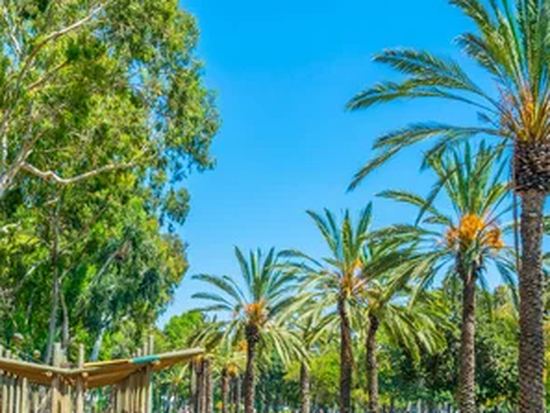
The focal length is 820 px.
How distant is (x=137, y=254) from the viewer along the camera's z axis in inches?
1498

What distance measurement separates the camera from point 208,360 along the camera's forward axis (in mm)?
62549

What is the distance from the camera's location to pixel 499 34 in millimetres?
19502

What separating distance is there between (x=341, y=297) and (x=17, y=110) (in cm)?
1658

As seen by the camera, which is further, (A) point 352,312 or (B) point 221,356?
(B) point 221,356

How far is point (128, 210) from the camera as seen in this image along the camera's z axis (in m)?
33.7

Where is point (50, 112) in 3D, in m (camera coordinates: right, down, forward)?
(-6.65, -2.79, 24.18)

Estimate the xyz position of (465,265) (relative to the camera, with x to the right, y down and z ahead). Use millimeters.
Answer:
(7030, 2202, 30457)

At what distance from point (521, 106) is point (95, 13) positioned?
1158 cm

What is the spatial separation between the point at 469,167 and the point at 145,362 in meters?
16.3

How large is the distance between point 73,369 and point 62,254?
18.5m

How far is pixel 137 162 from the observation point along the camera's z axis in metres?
26.6

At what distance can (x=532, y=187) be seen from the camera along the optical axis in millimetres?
19332

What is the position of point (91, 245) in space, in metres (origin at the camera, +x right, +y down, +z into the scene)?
(-8.08, 1.72, 35.76)

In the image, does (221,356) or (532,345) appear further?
(221,356)

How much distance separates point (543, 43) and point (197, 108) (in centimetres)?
1214

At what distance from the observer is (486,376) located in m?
48.8

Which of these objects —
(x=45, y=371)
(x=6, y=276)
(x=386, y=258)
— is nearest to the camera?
(x=45, y=371)

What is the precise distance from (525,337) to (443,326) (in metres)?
19.5

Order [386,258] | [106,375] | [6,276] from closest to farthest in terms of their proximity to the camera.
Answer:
[106,375] → [386,258] → [6,276]

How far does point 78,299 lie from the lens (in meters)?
39.1

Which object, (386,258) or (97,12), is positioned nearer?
(97,12)

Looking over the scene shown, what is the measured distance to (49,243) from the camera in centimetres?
3542
